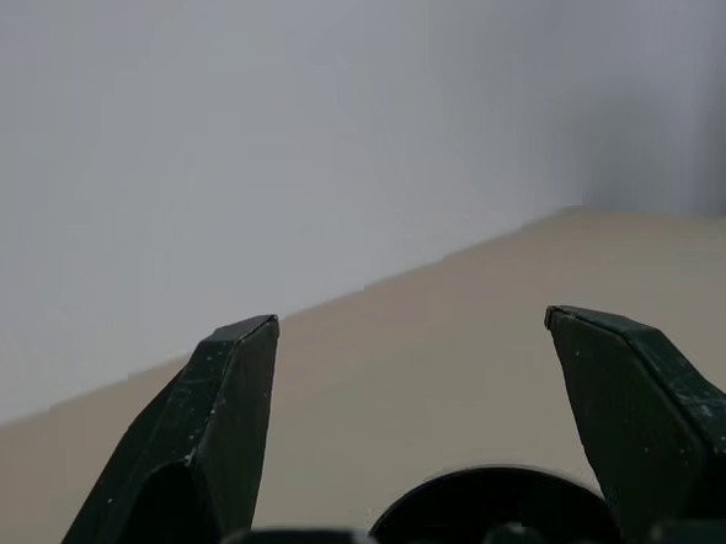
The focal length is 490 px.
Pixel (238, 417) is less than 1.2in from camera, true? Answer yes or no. No
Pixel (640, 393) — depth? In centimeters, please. 7.0
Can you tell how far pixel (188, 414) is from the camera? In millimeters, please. 64
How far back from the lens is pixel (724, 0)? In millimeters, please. 864
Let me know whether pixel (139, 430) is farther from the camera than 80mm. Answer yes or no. No
